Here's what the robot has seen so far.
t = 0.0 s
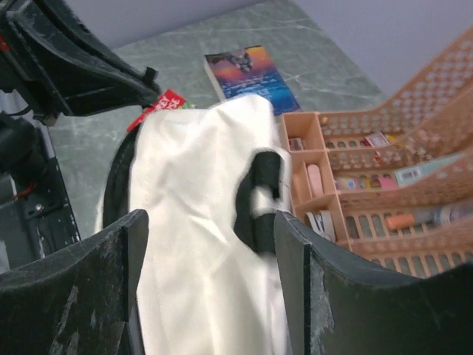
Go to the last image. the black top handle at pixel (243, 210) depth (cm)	21
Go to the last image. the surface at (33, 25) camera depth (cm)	22
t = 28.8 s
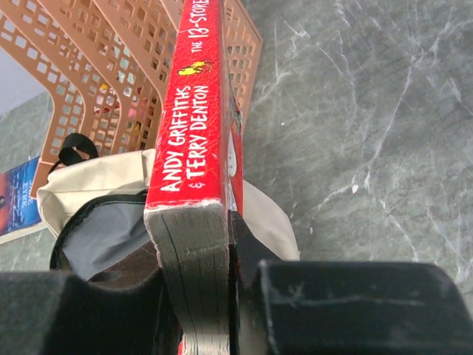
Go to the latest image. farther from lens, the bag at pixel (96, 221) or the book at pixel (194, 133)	bag
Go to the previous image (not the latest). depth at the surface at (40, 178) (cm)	59
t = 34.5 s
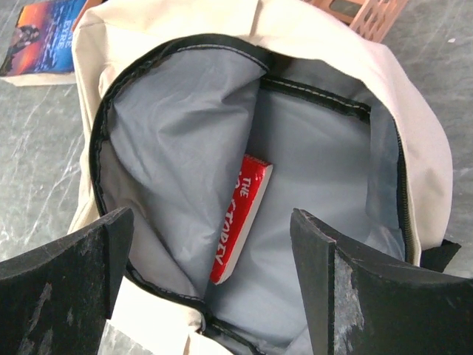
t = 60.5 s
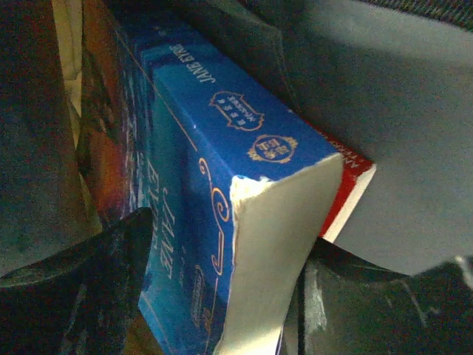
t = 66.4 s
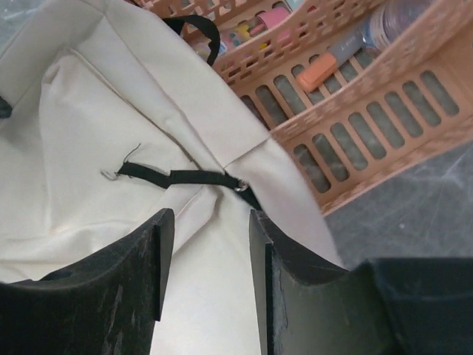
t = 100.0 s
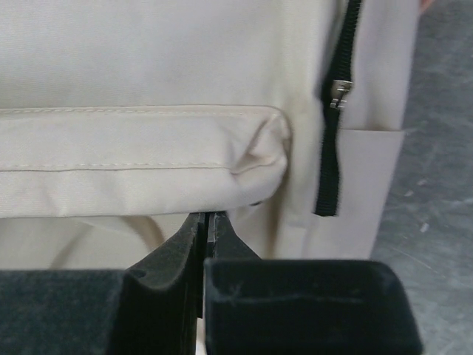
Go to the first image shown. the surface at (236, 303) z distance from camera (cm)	19
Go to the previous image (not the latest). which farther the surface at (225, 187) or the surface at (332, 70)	surface at (332, 70)
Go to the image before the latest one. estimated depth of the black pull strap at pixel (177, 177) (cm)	24
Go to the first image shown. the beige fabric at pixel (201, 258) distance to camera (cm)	22
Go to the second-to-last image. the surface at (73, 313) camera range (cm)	6
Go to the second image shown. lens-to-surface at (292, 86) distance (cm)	47
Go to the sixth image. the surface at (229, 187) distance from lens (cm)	13
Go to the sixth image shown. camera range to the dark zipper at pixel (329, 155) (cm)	15
